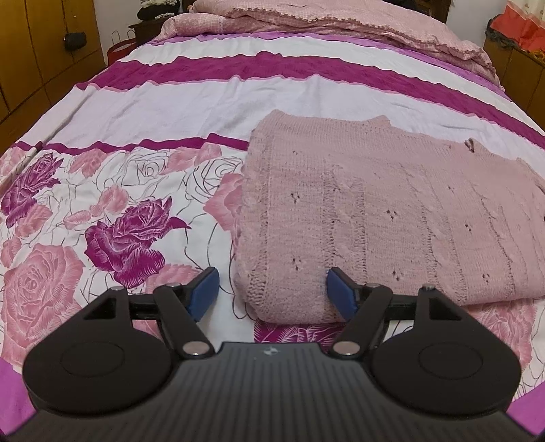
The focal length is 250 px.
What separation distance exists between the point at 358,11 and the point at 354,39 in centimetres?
35.0

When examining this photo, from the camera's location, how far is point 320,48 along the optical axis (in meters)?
0.595

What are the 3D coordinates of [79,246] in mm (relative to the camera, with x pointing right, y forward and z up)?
(-165, 171, -29)

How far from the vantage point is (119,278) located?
0.512 ft

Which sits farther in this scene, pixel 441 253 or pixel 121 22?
pixel 121 22

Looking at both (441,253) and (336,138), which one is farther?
(336,138)

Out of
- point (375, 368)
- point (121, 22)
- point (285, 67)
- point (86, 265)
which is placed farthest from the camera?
point (121, 22)

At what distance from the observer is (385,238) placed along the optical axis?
17.3cm

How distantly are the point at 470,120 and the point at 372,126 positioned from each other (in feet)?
0.960

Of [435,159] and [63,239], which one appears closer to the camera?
[63,239]

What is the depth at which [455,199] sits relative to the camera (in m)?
0.205

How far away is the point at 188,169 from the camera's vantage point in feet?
0.765

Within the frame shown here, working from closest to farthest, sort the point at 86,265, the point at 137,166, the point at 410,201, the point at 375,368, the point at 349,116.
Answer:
the point at 375,368, the point at 86,265, the point at 410,201, the point at 137,166, the point at 349,116

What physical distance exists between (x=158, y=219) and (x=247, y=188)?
78 millimetres

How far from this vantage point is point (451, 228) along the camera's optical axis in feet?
0.584

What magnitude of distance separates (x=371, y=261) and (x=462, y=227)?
0.340 ft

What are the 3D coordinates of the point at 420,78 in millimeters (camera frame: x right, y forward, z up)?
(391, 518, 357)

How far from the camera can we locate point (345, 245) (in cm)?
16.9

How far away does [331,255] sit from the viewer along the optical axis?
0.533ft

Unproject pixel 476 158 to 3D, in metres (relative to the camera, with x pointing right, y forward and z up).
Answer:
(0.289, 0.269, 0.077)

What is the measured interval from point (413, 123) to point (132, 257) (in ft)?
1.249

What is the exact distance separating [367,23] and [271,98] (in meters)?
0.809

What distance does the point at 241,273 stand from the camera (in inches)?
6.06
